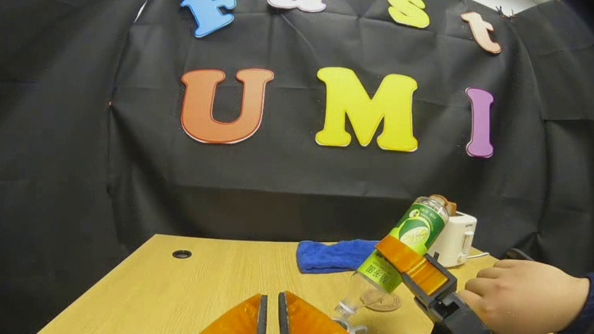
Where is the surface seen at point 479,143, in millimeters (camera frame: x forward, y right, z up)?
(735, 662, 115)

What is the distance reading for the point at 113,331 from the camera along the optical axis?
0.21 metres

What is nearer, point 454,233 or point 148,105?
point 454,233

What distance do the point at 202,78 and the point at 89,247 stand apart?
73.8 cm

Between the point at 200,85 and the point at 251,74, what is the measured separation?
175 millimetres

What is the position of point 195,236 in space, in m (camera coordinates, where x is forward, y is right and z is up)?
(0.737, -0.326, -0.251)

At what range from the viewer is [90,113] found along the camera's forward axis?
1.923 ft

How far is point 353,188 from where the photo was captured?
29.65 inches

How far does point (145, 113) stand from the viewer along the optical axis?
72.7 centimetres

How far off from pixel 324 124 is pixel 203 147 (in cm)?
38.3

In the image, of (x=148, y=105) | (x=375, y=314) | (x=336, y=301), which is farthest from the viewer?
(x=148, y=105)

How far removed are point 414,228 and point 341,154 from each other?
0.52 m

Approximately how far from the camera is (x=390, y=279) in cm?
24.4

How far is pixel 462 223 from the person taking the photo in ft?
1.77

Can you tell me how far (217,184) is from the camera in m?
0.74

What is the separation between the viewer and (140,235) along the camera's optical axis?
71.5cm

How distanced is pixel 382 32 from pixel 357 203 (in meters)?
0.74

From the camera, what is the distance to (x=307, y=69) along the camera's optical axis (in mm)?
788

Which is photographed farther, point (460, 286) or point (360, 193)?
point (360, 193)

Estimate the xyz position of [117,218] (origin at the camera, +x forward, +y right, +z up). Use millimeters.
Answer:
(673, -598, -185)

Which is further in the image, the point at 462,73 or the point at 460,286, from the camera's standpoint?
the point at 462,73

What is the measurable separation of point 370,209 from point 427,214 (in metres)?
0.50

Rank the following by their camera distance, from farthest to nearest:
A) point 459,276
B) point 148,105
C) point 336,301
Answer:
point 148,105
point 459,276
point 336,301
